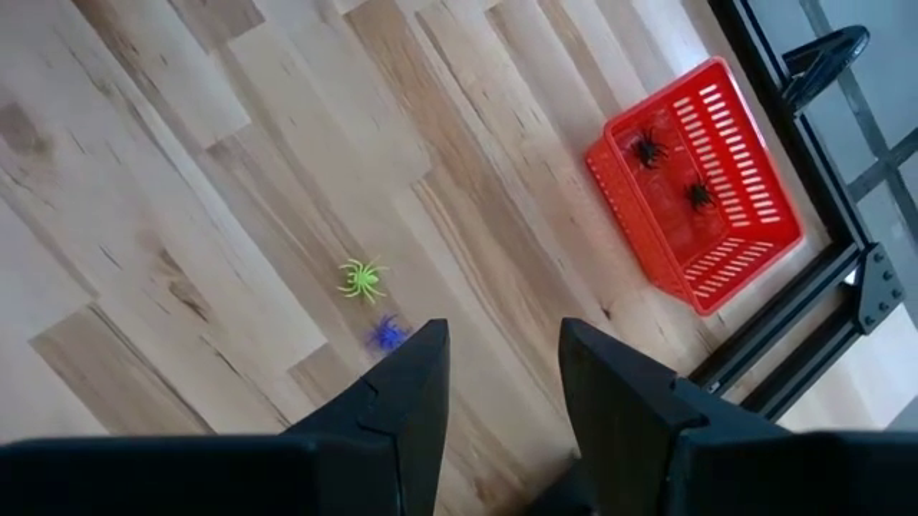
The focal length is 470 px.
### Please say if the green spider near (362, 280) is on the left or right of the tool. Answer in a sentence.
It's left for the green spider near (362, 280).

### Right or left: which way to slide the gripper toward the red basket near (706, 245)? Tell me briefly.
Right, no doubt.

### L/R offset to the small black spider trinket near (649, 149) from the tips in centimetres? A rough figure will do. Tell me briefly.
Close to 14 cm to the right.

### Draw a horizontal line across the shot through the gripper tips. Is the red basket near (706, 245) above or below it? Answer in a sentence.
In the shot, the red basket near (706, 245) is above the gripper tips.

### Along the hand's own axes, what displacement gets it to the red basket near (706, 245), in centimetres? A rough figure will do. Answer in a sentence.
In the end effector's frame, the offset from the fingertips to the red basket near (706, 245) is 19 cm to the right, 7 cm down and 27 cm forward.

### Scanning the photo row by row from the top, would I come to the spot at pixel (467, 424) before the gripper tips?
No.

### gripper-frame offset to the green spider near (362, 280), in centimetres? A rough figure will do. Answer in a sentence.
It's 8 cm to the left, 7 cm down and 20 cm forward.

